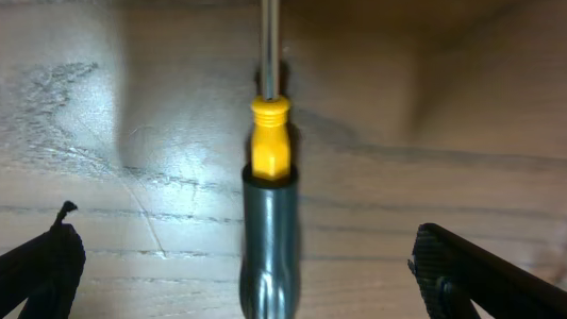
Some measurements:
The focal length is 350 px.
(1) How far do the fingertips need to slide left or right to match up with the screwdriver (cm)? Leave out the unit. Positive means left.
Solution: -0.9
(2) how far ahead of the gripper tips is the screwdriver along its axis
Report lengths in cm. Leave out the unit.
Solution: 1.3
